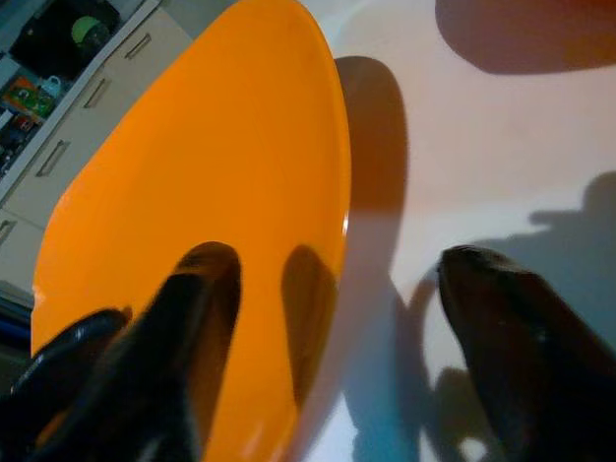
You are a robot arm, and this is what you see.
**If I'm looking through this camera, how far away is point 372,442? Answer in a sentence.**
The depth is 10.2 cm.

**Point 442,154: more than 8 cm from the lens or not? Write 1 for yes and 0 for no.**
1

**Which is closer to where the photo was taken from, point 590,161 or point 394,123? Tell me briefly.**
Closer: point 590,161

**Give me the depth of point 542,257. Tell me briefly.**
Depth: 9.8 cm.

**Quick one: depth of point 605,76? Tell me briefly.**
Looks like 11.1 cm.

